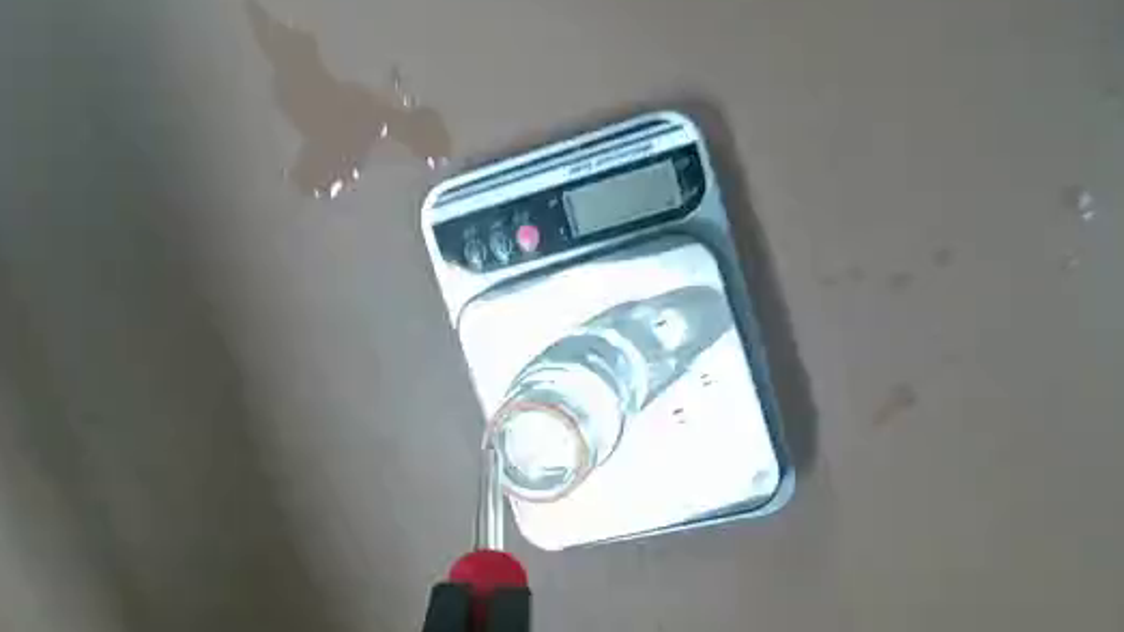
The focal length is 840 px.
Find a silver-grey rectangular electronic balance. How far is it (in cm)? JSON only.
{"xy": [733, 471], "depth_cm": 40.5}
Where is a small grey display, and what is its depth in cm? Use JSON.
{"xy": [624, 200], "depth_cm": 40.0}
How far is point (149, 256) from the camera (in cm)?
50.5
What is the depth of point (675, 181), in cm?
39.1
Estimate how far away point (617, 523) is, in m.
0.431
